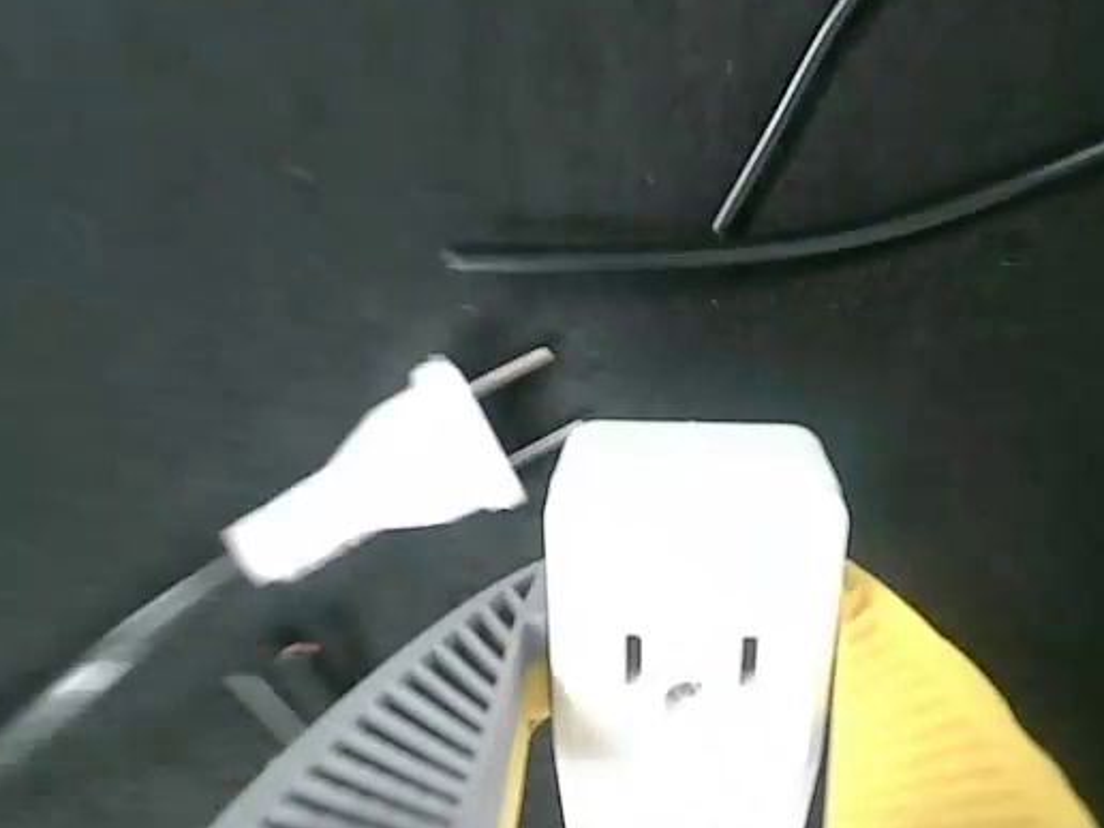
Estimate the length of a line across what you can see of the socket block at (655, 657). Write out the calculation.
Real size ≈ 3.1 cm
Endpoints: (548, 657), (833, 657)
Apparent size = 833 - 548 = 285 px
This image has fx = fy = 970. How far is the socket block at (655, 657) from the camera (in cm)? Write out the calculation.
Depth = focal length · real size / apparent size = 970 · 3.1 / 285 = 10.6 cm
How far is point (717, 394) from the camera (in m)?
0.156
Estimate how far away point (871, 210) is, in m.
0.149
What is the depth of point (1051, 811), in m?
0.080
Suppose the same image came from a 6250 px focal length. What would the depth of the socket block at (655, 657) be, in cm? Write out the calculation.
Depth = focal length · real size / apparent size = 6250 · 3.1 / 285 = 68.0 cm
